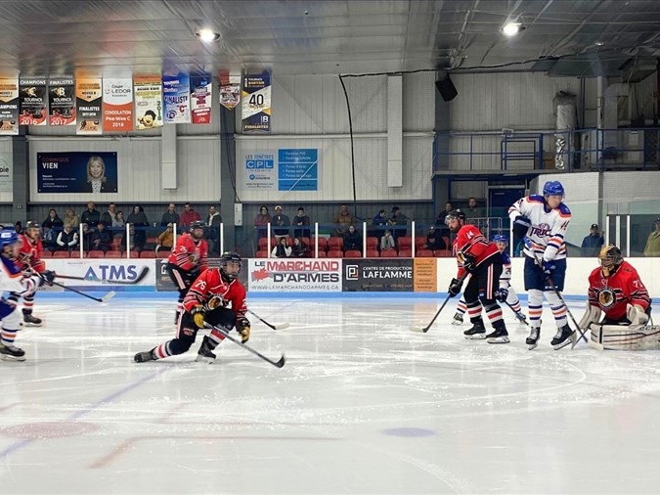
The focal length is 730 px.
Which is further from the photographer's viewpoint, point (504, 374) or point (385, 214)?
point (385, 214)

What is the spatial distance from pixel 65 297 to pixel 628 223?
10225 mm

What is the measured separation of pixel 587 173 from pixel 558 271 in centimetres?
941

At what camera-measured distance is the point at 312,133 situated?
1871 cm

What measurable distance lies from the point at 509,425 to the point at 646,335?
345 centimetres

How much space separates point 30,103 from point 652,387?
44.0 ft

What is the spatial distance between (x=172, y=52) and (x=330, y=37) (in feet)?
10.2

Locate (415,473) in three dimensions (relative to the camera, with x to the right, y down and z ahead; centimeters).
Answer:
(34, 90, 292)

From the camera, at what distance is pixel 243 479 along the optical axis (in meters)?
2.83

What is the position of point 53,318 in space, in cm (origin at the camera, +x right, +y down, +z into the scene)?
(-375, 96, 984)

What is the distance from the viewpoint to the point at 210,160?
18822 millimetres

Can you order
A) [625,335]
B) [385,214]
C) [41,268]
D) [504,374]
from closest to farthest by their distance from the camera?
[504,374] → [625,335] → [41,268] → [385,214]

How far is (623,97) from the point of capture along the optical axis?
1736 cm

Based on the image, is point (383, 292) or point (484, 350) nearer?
point (484, 350)

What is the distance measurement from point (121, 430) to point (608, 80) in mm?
16412

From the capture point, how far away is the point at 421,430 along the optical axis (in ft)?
11.9

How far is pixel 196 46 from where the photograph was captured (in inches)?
519

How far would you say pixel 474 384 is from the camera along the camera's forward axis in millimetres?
4956

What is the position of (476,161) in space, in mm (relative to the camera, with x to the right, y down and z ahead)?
(3683, -2150, 18445)

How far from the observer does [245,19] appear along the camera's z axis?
38.3 ft

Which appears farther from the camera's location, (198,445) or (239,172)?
(239,172)

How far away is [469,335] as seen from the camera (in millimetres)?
7563

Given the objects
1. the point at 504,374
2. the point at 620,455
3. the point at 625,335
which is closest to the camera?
the point at 620,455
